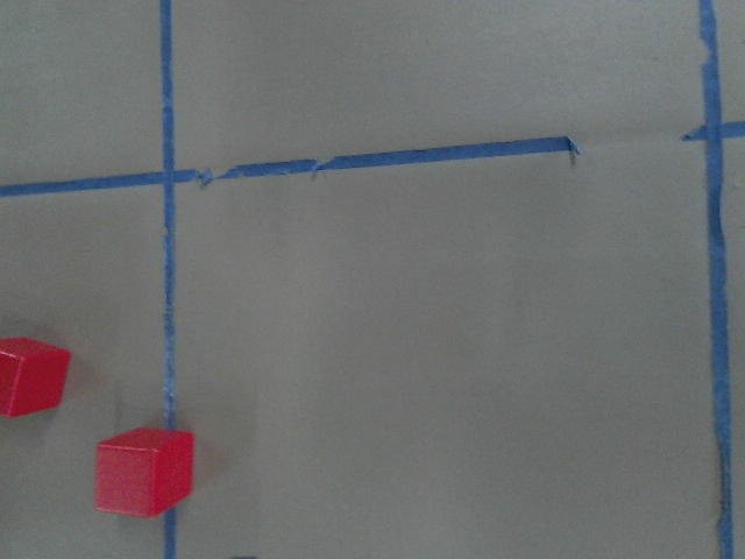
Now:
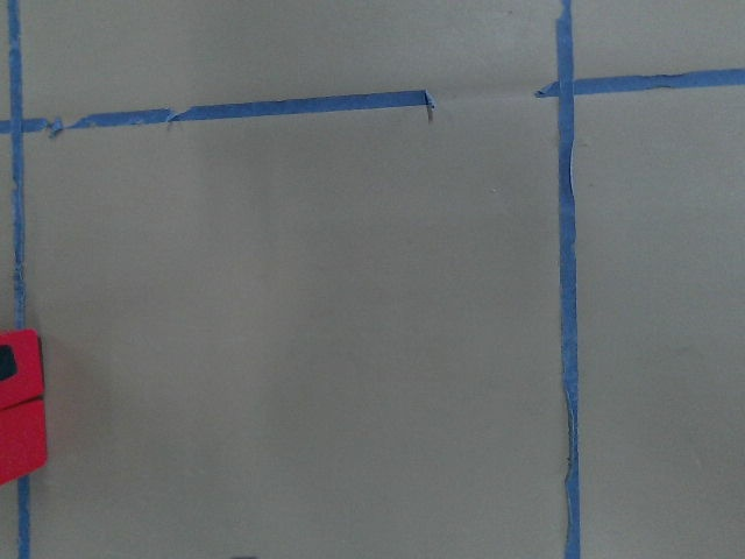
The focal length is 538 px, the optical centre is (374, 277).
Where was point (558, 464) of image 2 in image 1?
[711, 506]
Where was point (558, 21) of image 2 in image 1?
[704, 66]
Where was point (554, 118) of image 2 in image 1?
[701, 161]
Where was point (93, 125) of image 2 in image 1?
[241, 175]
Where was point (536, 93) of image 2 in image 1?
[682, 137]
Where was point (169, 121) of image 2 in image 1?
[314, 170]
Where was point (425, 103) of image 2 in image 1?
[568, 148]
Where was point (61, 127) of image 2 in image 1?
[211, 177]
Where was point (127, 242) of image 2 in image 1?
[273, 285]
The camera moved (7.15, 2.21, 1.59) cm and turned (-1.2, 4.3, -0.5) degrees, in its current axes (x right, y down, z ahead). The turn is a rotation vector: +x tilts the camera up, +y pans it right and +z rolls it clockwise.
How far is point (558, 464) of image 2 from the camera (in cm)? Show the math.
Match in image 1: (711, 506)
Lens distortion: small
Corrected for the turn = (711, 506) rotated by (1.2, -4.3, 0.5) degrees = (653, 486)
Shift in x = 653 - 558 = 95 px
Pixels from centre = 653 - 374 = 279 px
Depth = (focal length * move right - pixels from centre * move ahead) / shift = (538 * 7.15 - 279 * 1.59) / 95 = (3846.7 - 443.61) / 95 = 3403.09 / 95 = 35.8 cm
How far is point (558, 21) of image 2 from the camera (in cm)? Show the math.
Match in image 1: (704, 66)
Lens distortion: small
Corrected for the turn = (704, 66) rotated by (1.2, -4.3, 0.5) degrees = (655, 65)
Shift in x = 655 - 558 = 97 px
Pixels from centre = 655 - 374 = 281 px
Depth = (focal length * move right - pixels from centre * move ahead) / shift = (538 * 7.15 - 281 * 1.59) / 97 = (3846.7 - 446.79) / 97 = 3399.91 / 97 = 35.1 cm
